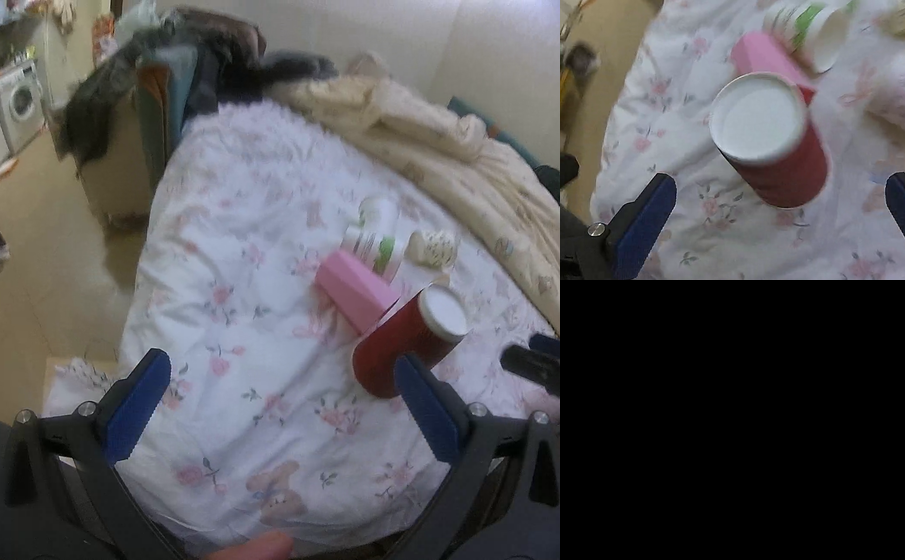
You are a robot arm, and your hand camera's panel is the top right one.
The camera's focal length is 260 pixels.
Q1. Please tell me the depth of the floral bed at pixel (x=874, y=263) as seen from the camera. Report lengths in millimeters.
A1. Around 182 mm.

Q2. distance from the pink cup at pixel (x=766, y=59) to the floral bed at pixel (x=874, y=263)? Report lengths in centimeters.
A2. Around 22.1 cm.

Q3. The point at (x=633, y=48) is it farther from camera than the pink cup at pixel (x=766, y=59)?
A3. Yes.

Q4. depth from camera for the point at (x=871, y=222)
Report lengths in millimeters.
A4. Around 200 mm.

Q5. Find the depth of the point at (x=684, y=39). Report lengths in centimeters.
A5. Around 35.7 cm.

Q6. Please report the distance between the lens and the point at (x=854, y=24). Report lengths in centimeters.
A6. Around 27.0 cm.

